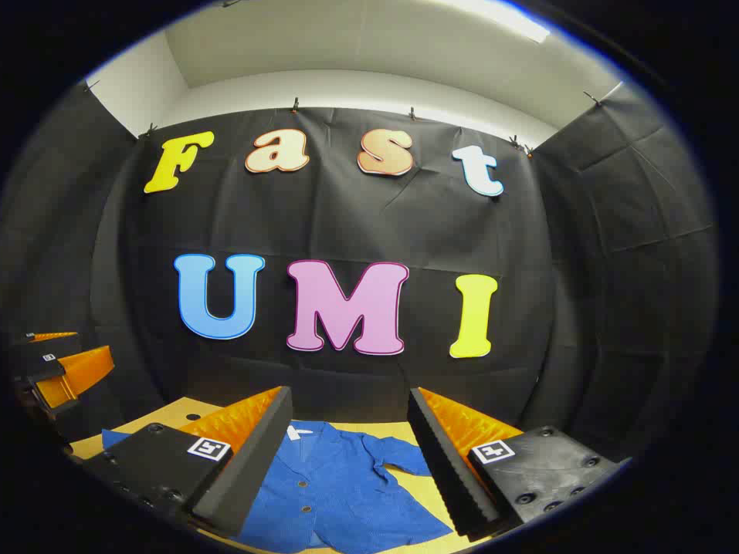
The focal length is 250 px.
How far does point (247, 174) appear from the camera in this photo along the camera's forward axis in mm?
715

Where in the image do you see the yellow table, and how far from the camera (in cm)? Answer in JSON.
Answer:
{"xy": [178, 412], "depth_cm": 53.3}

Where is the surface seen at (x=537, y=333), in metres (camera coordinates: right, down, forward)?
(0.650, 0.238, 0.768)

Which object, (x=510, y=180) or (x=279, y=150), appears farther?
(x=510, y=180)

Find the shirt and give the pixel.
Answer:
(333,485)

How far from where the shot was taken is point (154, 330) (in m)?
0.620

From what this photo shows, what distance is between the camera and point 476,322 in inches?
29.49

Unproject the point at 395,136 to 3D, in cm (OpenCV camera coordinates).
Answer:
(11.6, -63.3, 82.9)

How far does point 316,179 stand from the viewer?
0.746m

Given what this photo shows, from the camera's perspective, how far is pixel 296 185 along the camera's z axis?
0.739 m

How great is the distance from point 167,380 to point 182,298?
0.407 metres

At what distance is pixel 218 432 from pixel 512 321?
0.909m

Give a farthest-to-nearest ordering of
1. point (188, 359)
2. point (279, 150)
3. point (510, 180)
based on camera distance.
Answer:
1. point (510, 180)
2. point (279, 150)
3. point (188, 359)

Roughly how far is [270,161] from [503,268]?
92.5cm

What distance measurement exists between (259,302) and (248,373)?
283 millimetres

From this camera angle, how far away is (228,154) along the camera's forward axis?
697mm

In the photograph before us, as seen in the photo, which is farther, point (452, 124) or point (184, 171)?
point (452, 124)

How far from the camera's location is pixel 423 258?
75.6 cm

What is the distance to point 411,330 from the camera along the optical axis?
72.9cm
